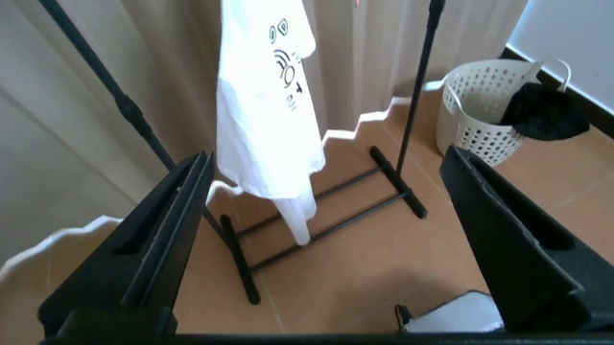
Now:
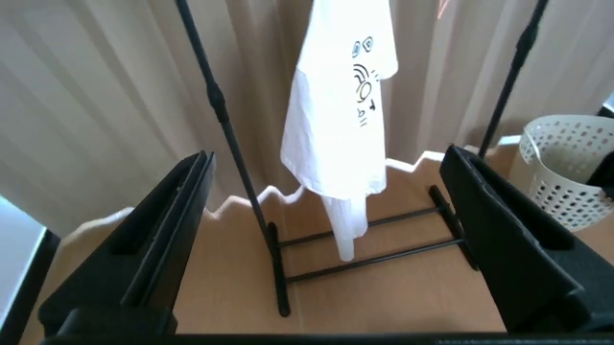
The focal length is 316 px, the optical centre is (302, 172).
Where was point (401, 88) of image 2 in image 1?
[329, 55]
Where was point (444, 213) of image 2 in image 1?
[386, 170]
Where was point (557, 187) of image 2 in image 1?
[478, 131]
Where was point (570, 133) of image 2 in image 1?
[482, 78]
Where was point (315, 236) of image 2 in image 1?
[268, 219]
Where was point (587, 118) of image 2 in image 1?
[494, 62]
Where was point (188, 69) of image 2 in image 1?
[90, 73]
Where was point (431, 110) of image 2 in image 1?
[358, 74]
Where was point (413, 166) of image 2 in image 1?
[353, 132]
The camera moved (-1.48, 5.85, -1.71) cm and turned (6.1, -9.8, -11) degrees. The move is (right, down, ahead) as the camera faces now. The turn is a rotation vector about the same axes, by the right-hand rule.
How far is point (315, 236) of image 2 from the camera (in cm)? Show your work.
Match in image 1: (268, 219)
Lens distortion: small
Corrected for the turn = (268, 219) rotated by (-6.1, 9.8, 11) degrees = (310, 251)
Parallax in y = 251 - 236 = 15 px
Pixels from centre = 251 - 172 = 79 px
Depth = (focal length * move down - pixels from centre * move ahead) / parallax = (316 * 5.85 - 79 * (-1.71)) / 15 = (1848.6 - (-135.09)) / 15 = 1983.69 / 15 = 132.2 cm
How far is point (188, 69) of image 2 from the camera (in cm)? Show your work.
Match in image 1: (90, 73)
Lens distortion: small
Corrected for the turn = (90, 73) rotated by (-6.1, 9.8, 11) degrees = (182, 86)
Parallax in y = 86 - 69 = 17 px
Pixels from centre = 86 - 172 = -86 px
Depth = (focal length * move down - pixels from centre * move ahead) / parallax = (316 * 5.85 - (-86) * (-1.71)) / 17 = (1848.6 - 147.06) / 17 = 1701.54 / 17 = 100.1 cm
